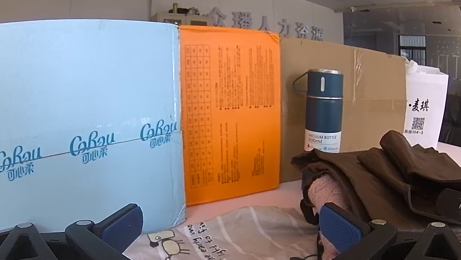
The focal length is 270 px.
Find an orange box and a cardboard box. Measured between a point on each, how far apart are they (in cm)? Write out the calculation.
Orange box: at (231, 122), depth ≈ 43.9 cm
Cardboard box: at (359, 92), depth ≈ 54.8 cm
Difference across the image ≈ 29.0 cm
Depth difference = 54.8 − 43.9 = 10.9 cm
Distance = √(difference across the image² + depth difference²) = √(29.0² + 10.9²) = 31.0 cm
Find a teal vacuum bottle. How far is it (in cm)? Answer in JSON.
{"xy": [324, 111], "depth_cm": 43.1}
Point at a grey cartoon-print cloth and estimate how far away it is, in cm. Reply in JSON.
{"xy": [231, 235], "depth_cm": 34.2}
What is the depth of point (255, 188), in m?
0.480
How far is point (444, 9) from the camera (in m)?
3.624
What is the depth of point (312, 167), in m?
0.309
